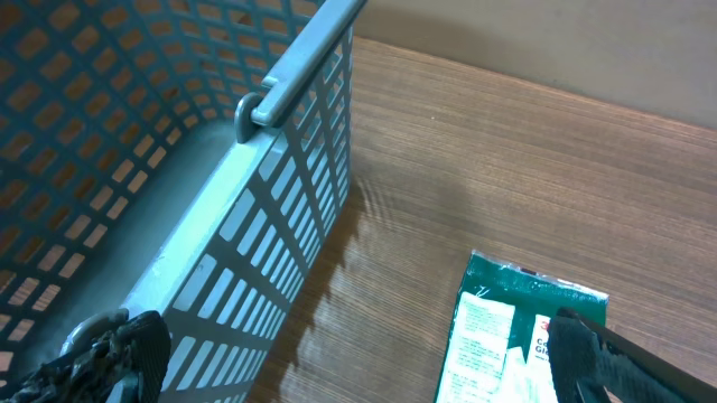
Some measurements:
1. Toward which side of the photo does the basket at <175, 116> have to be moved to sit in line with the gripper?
right
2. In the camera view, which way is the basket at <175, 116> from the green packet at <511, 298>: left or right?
left
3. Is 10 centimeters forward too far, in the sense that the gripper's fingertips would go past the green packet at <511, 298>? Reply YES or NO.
NO
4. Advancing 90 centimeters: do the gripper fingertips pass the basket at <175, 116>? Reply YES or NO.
YES
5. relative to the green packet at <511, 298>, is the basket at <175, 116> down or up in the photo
up
